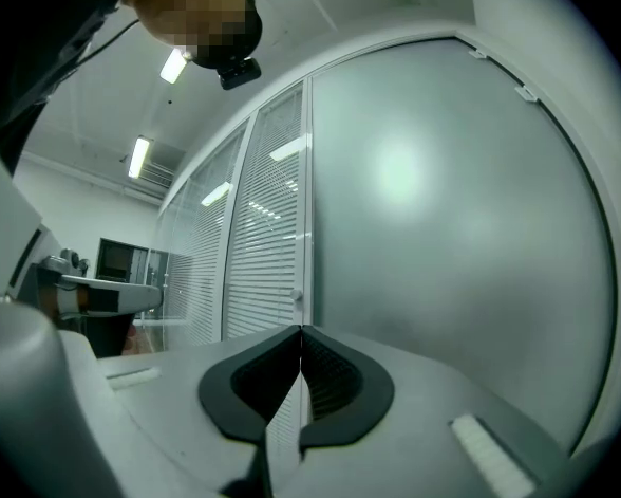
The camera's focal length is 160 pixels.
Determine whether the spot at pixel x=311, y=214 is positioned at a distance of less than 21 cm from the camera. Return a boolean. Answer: false
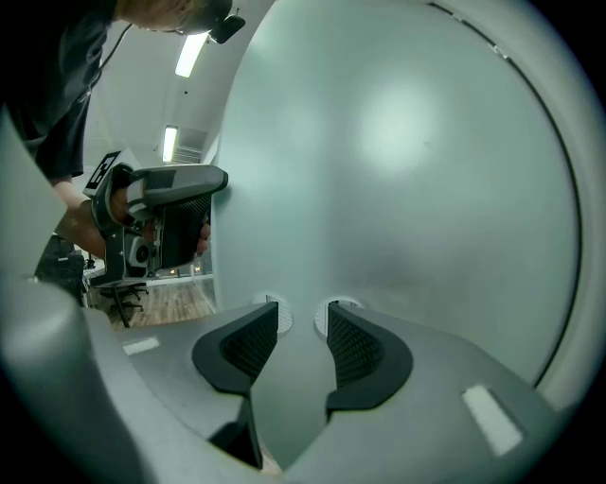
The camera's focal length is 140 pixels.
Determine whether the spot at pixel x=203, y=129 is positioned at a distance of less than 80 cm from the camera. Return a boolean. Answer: false
